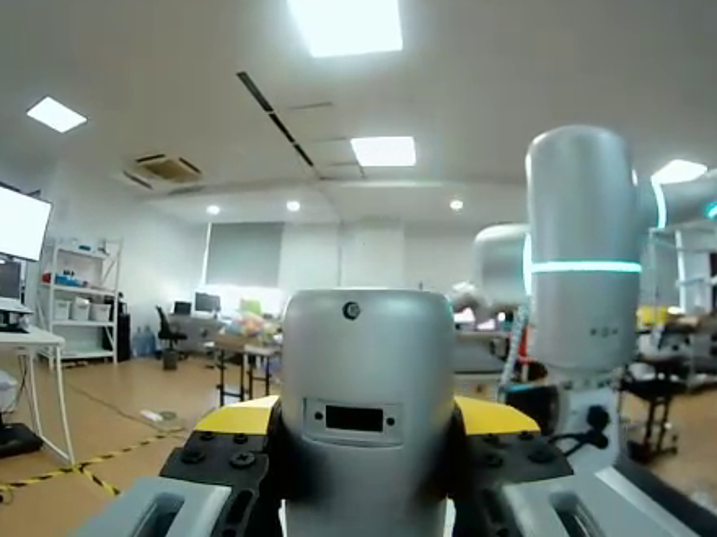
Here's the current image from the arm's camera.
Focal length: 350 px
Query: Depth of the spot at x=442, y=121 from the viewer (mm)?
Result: 2760mm
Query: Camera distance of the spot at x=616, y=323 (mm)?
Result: 193mm
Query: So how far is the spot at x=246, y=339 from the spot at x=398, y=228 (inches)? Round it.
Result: 136in
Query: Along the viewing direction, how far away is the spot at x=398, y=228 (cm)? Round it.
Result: 520cm
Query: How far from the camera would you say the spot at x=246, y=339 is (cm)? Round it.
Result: 221cm
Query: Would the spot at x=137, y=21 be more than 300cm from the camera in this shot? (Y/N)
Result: N
